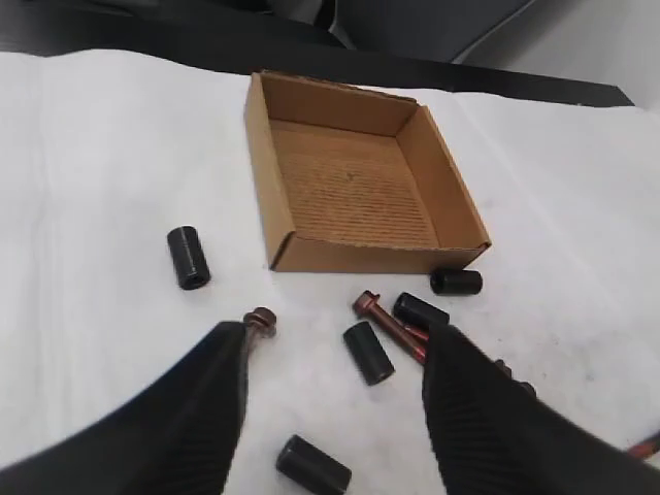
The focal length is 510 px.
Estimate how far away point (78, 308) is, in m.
0.26
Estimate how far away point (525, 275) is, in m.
0.42
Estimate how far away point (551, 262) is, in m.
0.44
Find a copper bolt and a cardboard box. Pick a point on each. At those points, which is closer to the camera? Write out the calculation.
Copper bolt: pixel (365, 306), depth: about 31.6 cm
Cardboard box: pixel (363, 193), depth: about 39.9 cm
Depths: 31.6 < 39.9
Closer: copper bolt
